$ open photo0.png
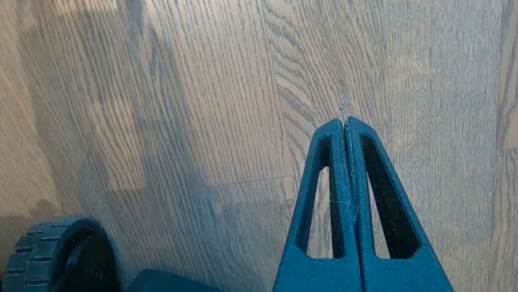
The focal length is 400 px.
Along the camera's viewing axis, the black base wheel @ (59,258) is 18.8 inches out.
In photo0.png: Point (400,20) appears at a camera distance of 16.2 inches.
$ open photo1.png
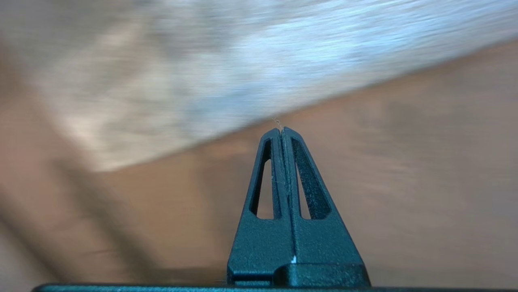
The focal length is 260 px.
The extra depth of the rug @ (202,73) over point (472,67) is 3.5 inches.
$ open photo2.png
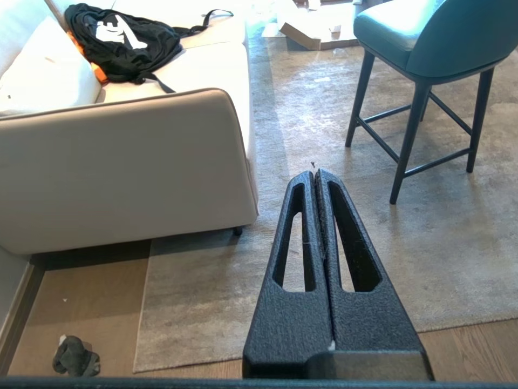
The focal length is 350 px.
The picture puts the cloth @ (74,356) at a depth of 42.4 inches.
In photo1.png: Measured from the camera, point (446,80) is 11.0 inches away.
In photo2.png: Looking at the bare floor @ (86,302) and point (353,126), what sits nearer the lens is the bare floor @ (86,302).
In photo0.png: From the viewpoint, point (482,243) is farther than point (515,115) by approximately 2.9 inches.
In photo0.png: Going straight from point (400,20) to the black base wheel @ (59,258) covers 18.0 inches.
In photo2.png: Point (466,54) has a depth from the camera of 35.4 inches.
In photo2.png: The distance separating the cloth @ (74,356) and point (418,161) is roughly 56.2 inches.
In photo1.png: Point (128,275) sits 28.3 inches from the camera.
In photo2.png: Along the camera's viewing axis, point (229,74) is 51.5 inches out.
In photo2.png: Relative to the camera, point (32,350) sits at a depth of 46.4 inches.
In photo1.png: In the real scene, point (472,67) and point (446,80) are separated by 1.0 inches, point to point.
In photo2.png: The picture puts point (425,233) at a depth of 48.2 inches.
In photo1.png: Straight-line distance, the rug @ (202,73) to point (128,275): 25.5 inches.
